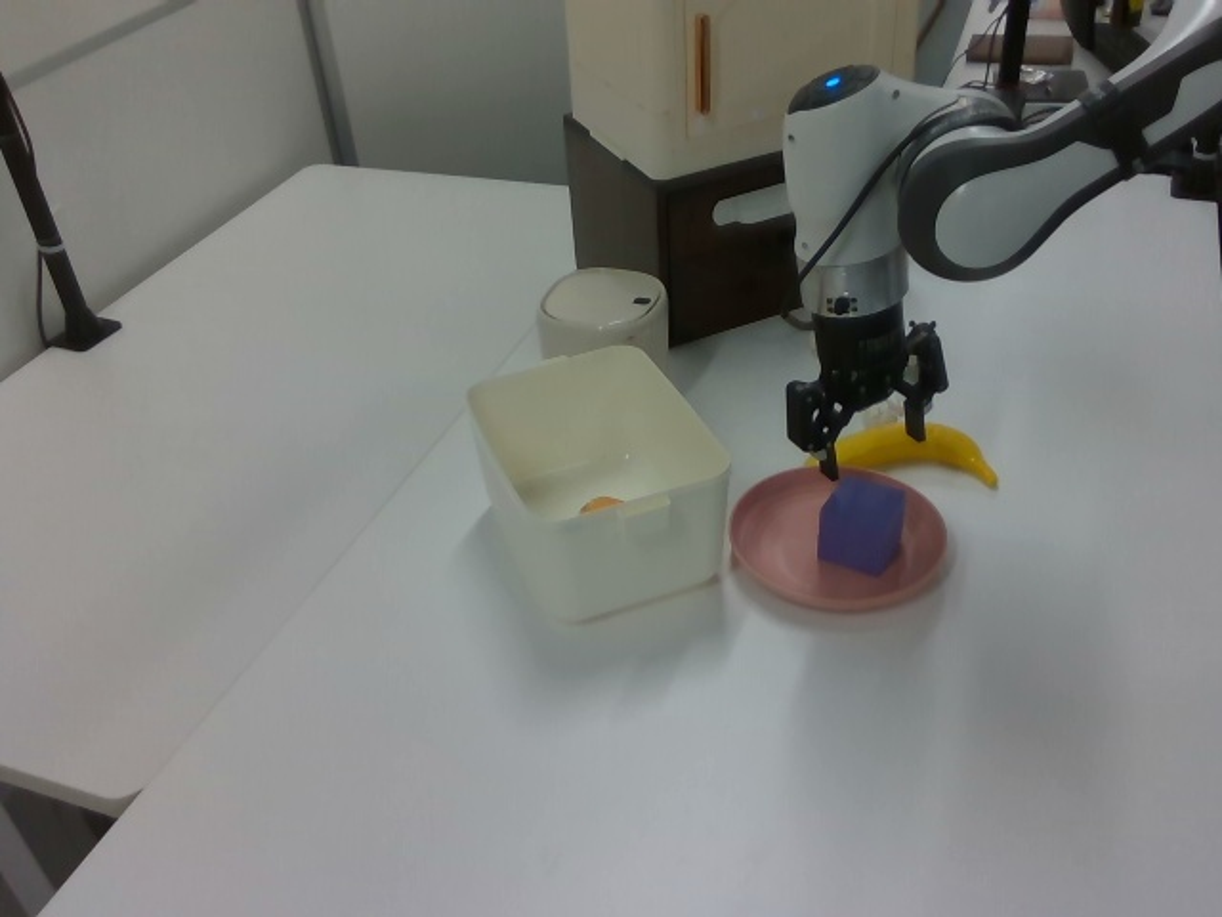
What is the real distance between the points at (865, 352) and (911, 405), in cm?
11.8
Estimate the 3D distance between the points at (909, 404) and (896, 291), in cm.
15.5
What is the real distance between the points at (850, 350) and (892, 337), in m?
0.04
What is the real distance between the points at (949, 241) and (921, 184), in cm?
4.4
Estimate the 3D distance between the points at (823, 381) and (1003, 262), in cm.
22.1
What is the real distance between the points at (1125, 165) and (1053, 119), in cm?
5.7
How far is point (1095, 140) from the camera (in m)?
0.76
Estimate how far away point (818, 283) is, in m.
0.93
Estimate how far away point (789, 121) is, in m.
0.87
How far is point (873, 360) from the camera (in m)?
0.96
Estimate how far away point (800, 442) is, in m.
1.01
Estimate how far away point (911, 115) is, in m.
0.86
